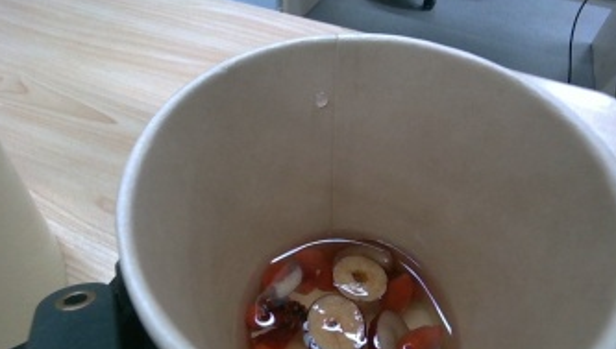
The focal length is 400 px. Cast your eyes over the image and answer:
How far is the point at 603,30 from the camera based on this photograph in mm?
1627

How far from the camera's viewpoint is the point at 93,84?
0.905ft

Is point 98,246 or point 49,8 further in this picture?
point 49,8

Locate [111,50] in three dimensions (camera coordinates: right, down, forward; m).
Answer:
(-0.149, -0.094, 0.307)

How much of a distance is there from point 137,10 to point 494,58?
150.6 cm

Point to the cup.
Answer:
(363, 154)

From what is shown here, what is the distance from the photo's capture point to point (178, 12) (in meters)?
0.356

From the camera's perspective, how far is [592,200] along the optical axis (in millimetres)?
72

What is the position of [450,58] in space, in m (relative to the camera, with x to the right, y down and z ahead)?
(0.033, -0.027, 0.094)

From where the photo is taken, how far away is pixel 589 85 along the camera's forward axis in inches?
57.66

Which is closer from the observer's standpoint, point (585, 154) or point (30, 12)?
point (585, 154)

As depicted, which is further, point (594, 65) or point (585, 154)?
point (594, 65)

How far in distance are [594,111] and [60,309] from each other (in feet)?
1.122

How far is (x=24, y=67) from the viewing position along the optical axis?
0.285 metres

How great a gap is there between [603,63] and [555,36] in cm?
29.7

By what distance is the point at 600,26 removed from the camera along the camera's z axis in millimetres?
1780

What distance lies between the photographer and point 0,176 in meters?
0.125

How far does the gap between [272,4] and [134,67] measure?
4.504 ft
